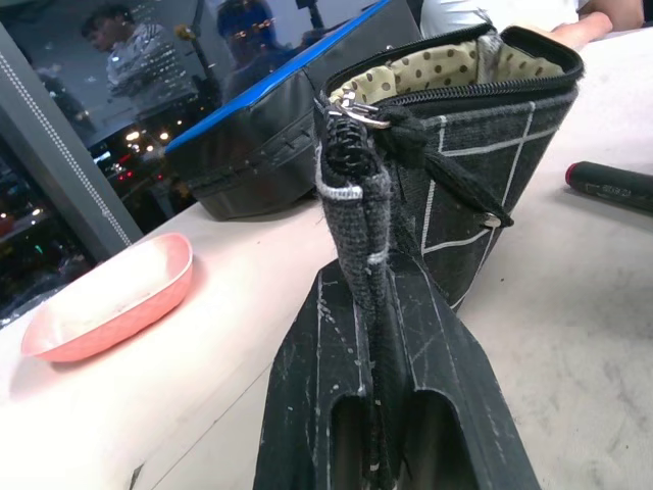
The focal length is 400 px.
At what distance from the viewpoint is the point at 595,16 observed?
2.483ft

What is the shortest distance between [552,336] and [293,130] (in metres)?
0.290

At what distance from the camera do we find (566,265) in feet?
0.691

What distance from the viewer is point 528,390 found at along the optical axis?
0.161m

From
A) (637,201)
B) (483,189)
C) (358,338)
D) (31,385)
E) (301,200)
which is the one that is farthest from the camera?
(301,200)

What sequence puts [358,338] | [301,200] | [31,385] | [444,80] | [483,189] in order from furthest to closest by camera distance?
[301,200], [31,385], [444,80], [483,189], [358,338]

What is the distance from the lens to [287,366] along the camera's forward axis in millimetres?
63

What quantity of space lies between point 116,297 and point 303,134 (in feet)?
0.774

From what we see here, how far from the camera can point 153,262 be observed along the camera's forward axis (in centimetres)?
39.8

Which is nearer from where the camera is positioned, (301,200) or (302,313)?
(302,313)

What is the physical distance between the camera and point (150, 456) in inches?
8.25

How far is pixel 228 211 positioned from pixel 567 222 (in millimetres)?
349

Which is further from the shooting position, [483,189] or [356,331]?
[483,189]

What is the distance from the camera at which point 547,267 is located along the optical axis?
0.703ft

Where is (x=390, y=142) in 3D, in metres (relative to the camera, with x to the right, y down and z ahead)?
(0.013, -0.022, 0.083)

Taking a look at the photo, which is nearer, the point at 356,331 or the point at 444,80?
the point at 356,331

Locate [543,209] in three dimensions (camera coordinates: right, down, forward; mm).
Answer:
(138, -24, 260)

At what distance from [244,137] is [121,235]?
52.1cm

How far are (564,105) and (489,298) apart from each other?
10.6cm

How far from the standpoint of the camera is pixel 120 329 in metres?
0.303

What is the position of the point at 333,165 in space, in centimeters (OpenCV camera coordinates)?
(0.1, -1.4, 7.0)

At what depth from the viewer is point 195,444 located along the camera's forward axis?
0.206 metres
